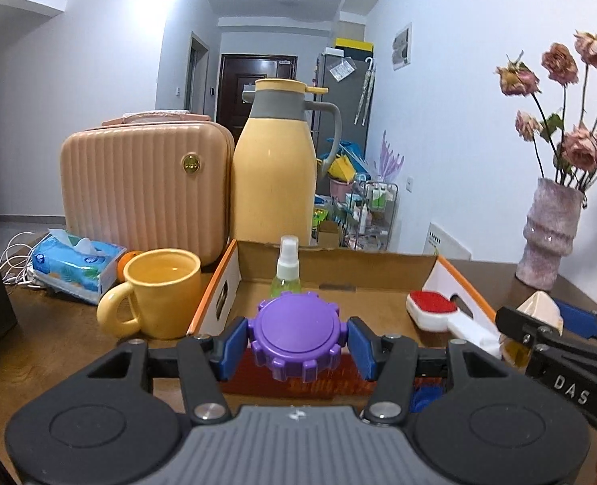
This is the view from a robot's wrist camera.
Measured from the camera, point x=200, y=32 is 286.8 centimetres away.
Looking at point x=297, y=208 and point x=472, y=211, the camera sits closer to point x=297, y=208.
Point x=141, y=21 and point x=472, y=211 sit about 297.4 centimetres from each other.
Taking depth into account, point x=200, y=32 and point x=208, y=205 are 366.8 centimetres apart.
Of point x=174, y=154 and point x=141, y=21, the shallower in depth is point x=174, y=154.
